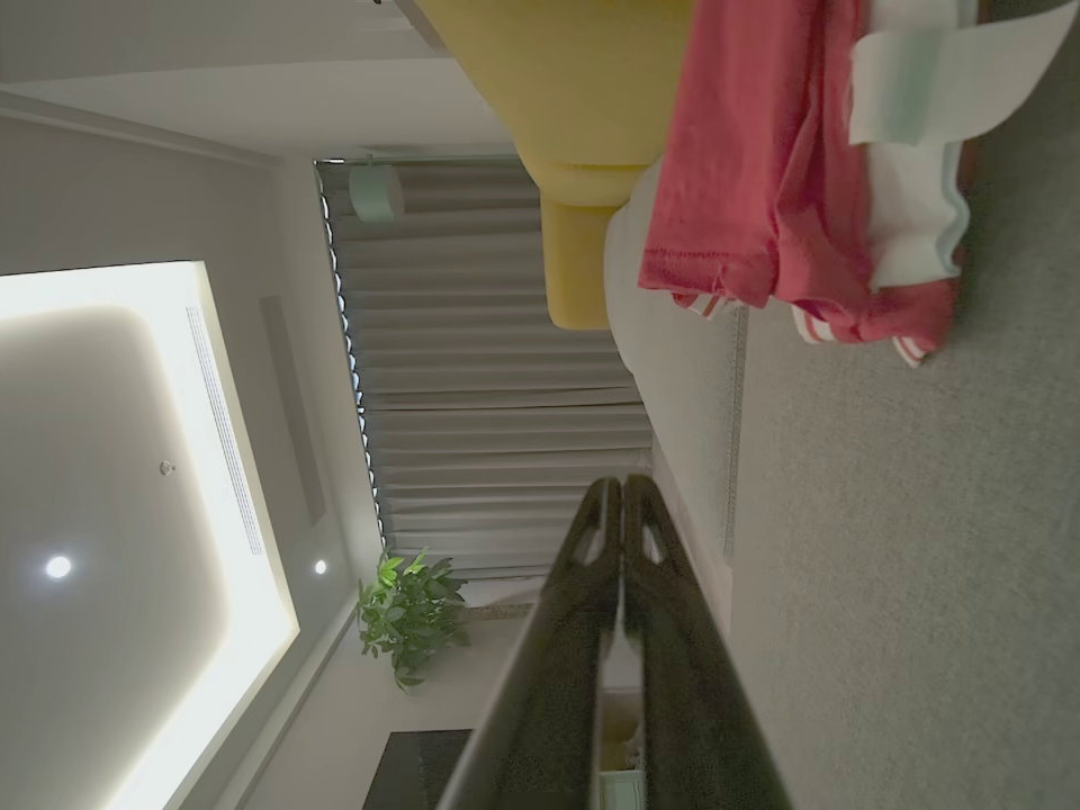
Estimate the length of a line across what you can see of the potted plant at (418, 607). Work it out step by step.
Actual span ≈ 77.2 cm
Opposite edges: (363, 653), (455, 577)
Apparent span = sqrt((455 - 363)^2 + (653 - 577)^2) = 119 px
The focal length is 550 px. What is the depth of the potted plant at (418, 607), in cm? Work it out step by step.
Distance = focal length * actual span / apparent span = 550 * 77.2 / 119 = 356.8 cm
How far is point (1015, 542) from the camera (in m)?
0.14
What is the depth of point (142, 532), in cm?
234.4
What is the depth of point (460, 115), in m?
2.19
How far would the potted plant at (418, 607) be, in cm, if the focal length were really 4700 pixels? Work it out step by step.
Distance = focal length * actual span / apparent span = 4700 * 77.2 / 119 = 3049.1 cm
